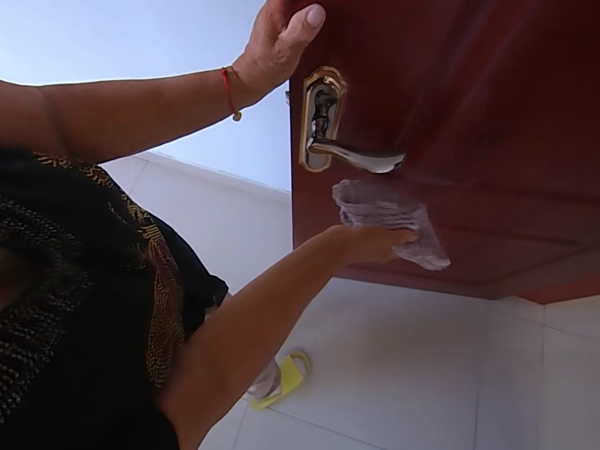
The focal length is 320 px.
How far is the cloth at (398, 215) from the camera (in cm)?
46.7
